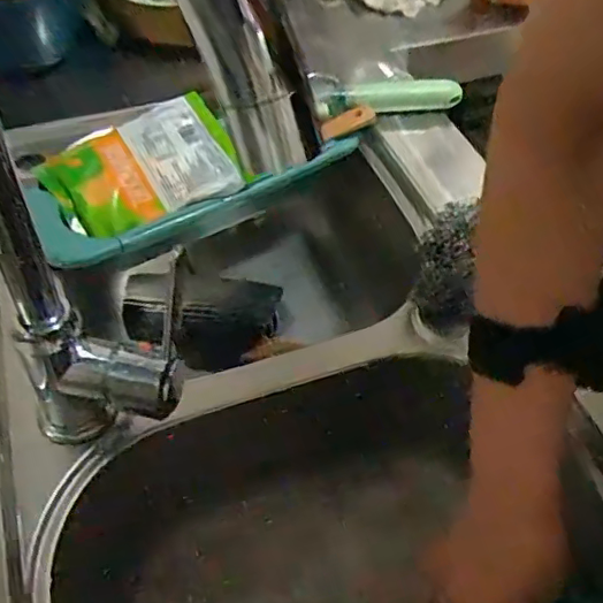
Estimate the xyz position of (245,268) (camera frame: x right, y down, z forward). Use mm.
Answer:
(-55, -32, 632)

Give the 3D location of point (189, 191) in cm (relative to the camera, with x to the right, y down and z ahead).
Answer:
(-9.8, -9.6, 55.9)

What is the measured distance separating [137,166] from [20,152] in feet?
0.516

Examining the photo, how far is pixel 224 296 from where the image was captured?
0.641 m

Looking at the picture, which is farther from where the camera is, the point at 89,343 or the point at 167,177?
the point at 167,177

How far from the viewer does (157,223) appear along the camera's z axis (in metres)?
0.558

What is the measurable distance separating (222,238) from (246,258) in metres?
0.034

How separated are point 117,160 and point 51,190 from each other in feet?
0.216

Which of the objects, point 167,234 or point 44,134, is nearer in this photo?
point 167,234

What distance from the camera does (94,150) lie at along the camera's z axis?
0.572 meters

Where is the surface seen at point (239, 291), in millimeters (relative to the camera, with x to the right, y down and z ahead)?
(-62, -10, 643)

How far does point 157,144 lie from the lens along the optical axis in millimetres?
570

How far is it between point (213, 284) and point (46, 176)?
7.08 inches

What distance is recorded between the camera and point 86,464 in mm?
416

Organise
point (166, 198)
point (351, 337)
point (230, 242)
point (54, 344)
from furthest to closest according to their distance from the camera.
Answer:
1. point (230, 242)
2. point (166, 198)
3. point (351, 337)
4. point (54, 344)

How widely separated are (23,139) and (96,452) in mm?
366

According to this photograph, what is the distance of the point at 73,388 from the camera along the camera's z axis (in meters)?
0.391

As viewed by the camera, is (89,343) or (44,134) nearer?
(89,343)

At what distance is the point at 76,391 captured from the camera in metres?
0.392

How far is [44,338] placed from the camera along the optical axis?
14.28 inches

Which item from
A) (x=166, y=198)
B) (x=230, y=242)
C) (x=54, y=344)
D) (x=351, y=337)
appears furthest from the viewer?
(x=230, y=242)

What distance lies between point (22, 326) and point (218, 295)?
0.286m

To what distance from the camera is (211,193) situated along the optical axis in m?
0.568
